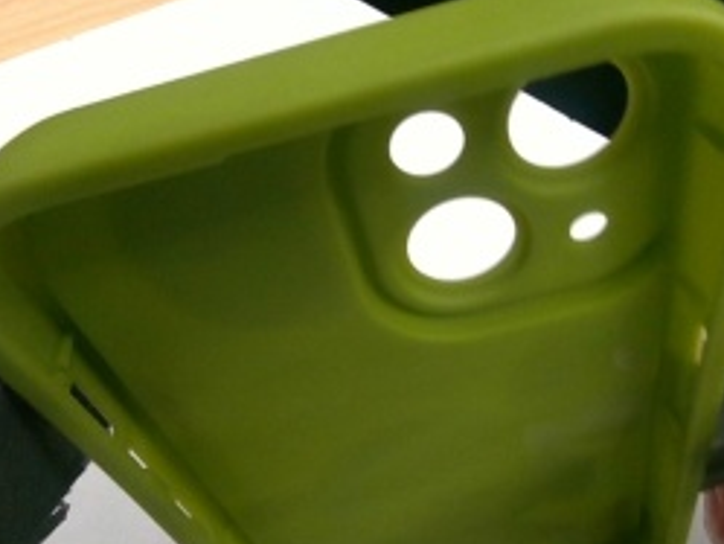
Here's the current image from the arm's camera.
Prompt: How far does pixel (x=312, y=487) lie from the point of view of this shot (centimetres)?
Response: It's roughly 9.9 cm from the lens.

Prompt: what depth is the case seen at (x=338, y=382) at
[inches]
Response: Looks like 3.4 in.

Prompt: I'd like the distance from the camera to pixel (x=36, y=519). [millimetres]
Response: Estimated at 72 mm.

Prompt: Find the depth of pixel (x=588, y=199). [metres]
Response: Close to 0.076 m.

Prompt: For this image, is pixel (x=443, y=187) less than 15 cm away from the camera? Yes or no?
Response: yes

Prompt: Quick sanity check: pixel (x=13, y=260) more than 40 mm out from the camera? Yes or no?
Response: yes

